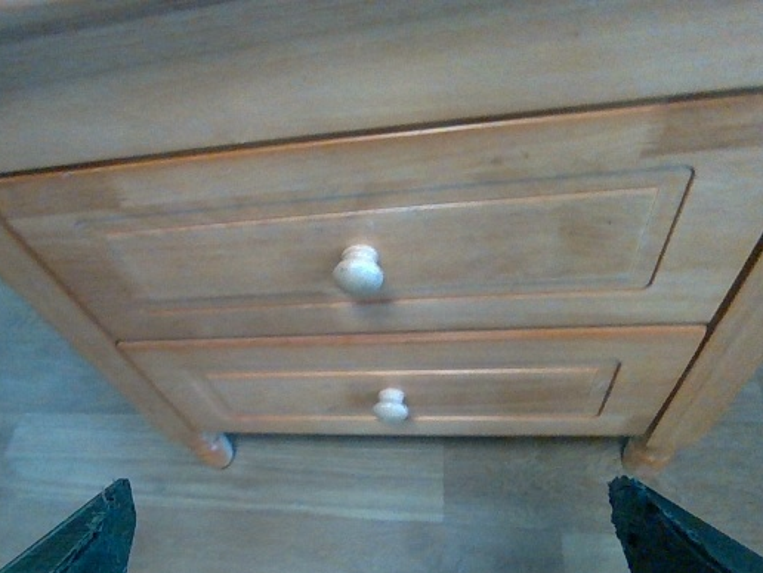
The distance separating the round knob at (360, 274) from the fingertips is 19.7 centimeters.
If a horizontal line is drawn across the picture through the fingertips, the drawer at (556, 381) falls above it.
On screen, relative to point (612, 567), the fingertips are higher.
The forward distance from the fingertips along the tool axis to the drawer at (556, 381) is 25.4 centimeters.
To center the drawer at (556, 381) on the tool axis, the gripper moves 15.0 centimeters right and 13.5 centimeters down.
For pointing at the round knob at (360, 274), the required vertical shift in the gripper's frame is down.
